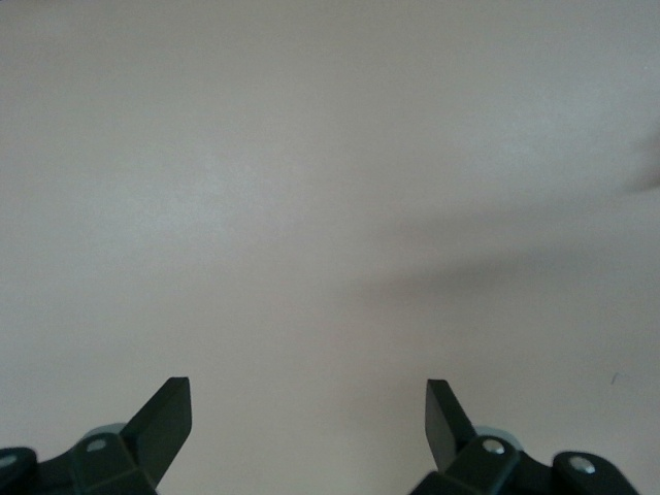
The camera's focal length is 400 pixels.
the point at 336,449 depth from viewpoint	61.5 centimetres.
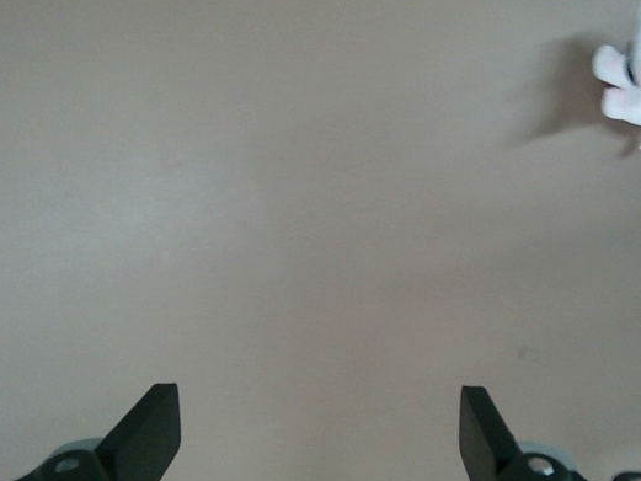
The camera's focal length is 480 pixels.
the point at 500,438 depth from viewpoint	11.6 centimetres.
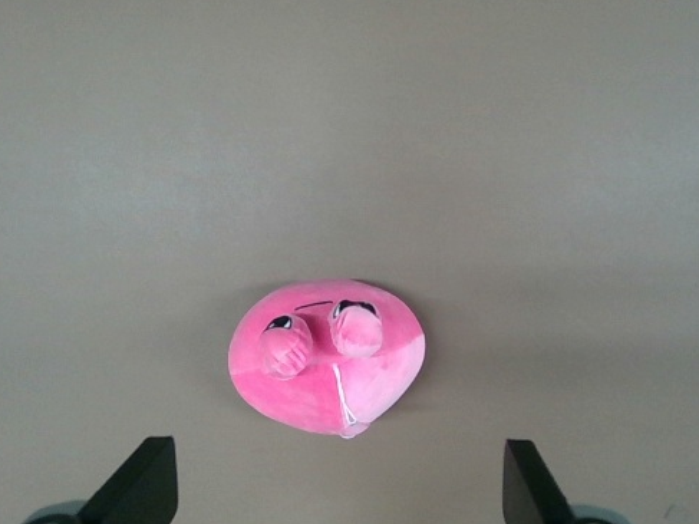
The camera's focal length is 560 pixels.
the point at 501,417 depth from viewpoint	62.0 centimetres.
